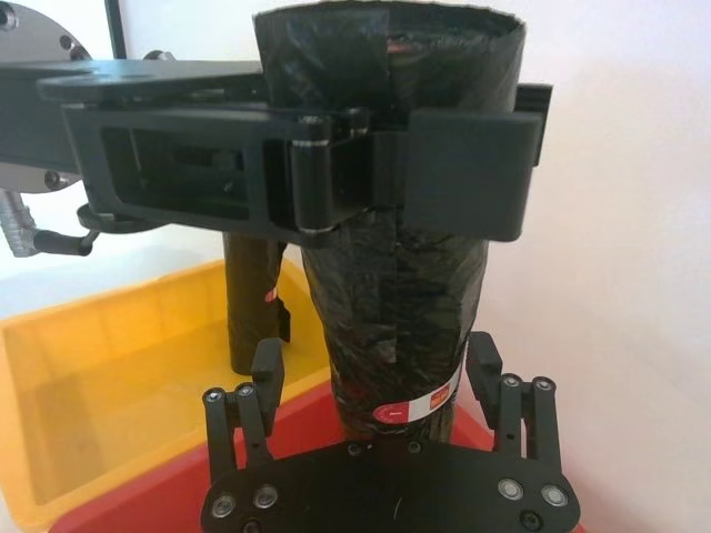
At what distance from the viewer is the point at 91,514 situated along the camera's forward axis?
0.223m

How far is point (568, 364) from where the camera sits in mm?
277

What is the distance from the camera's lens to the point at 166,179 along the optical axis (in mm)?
73

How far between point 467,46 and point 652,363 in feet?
0.793

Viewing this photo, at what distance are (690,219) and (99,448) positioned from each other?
0.403 metres

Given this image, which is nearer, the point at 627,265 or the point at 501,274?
the point at 627,265

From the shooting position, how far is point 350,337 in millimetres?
98

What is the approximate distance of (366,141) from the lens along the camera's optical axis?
0.065 m

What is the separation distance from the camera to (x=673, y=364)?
0.228m

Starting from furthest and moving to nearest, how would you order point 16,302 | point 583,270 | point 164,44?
point 164,44
point 16,302
point 583,270

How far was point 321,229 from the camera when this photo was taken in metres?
0.063

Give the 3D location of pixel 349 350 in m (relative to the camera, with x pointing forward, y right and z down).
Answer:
(0.102, -0.002, 0.020)

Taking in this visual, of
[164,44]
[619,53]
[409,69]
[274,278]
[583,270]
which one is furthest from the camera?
[164,44]

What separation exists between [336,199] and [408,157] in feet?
0.043

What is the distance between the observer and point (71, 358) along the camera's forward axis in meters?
0.364

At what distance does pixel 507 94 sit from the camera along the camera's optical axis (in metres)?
0.072

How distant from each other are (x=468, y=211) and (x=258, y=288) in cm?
29.0

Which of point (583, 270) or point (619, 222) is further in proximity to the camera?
point (583, 270)

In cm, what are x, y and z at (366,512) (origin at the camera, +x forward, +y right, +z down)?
(10.0, 0.2, 5.7)

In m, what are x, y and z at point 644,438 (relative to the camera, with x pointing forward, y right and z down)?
(0.251, 0.167, 0.100)

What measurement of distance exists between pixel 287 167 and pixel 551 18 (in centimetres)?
23.2

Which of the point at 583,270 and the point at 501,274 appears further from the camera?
the point at 501,274

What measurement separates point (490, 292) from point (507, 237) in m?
0.256
